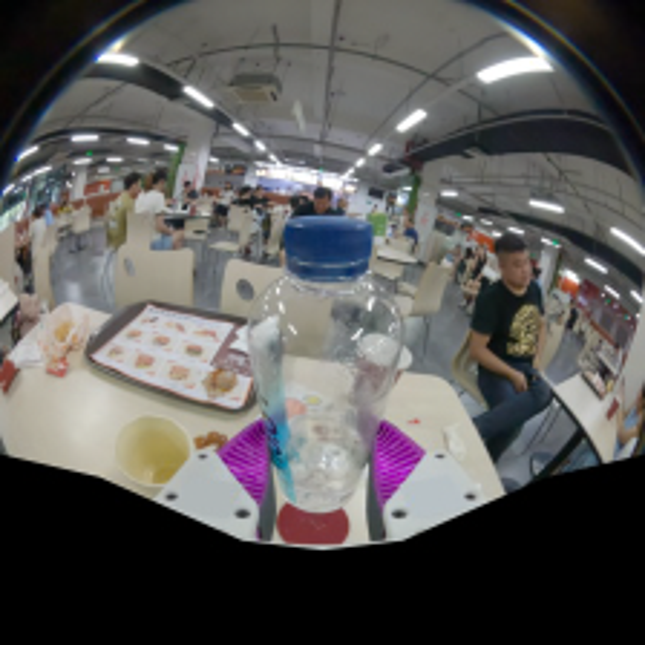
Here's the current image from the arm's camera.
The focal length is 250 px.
Give the 3D distance separating the yellow cup @ [154, 450] and the surface at [292, 375]. I need it in metres. Round it.
0.3 m
By what amount is the surface at [277, 272] deeper than the yellow cup @ [154, 450] (metres)? Round it.
0.5 m
Which is more close to camera, the surface at [133, 335] or the surface at [349, 125]?
the surface at [133, 335]
For this image, determine the depth of the surface at [465, 154]. I need it in metres. Round it.
3.5 m
Let me check the distance from the surface at [277, 272] to the surface at [205, 145]. I need it in metres. Round it.
7.0 m
Between the surface at [205, 145] and the surface at [292, 375], which is at greater depth?
the surface at [205, 145]
the camera and the surface at [217, 208] more than 10 m apart? Answer yes or no.
no
How far is the surface at [217, 208] away from the surface at [349, 125] (metres)? Round it.
3.8 m
